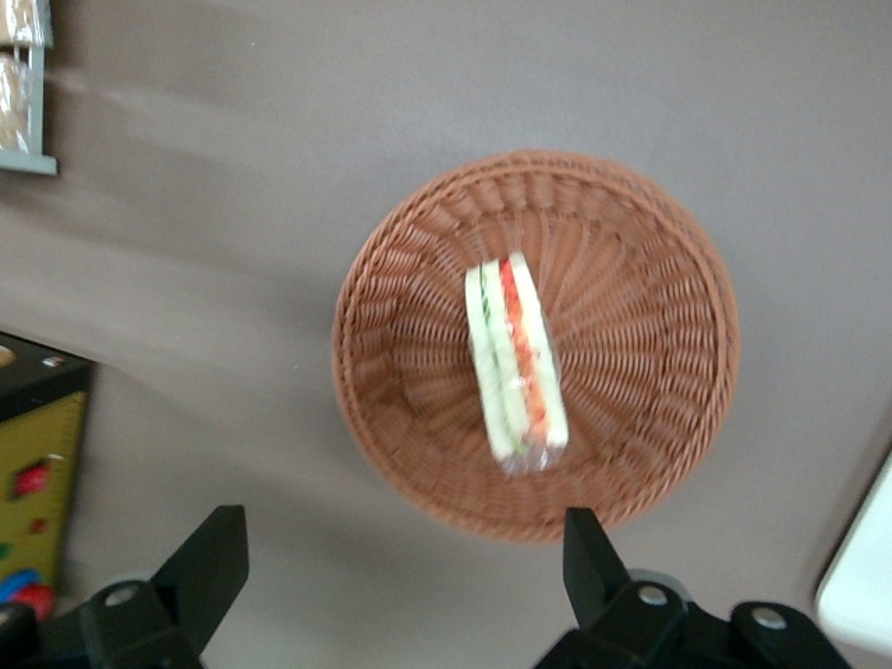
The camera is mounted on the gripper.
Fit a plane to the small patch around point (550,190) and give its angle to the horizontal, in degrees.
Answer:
Approx. 58°
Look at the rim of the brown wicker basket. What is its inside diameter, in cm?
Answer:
Approx. 27.3 centimetres
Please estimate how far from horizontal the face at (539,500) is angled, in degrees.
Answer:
Approx. 52°
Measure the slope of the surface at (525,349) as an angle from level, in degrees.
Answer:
Approx. 38°
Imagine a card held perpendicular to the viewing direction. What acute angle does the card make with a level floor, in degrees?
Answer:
Approx. 12°
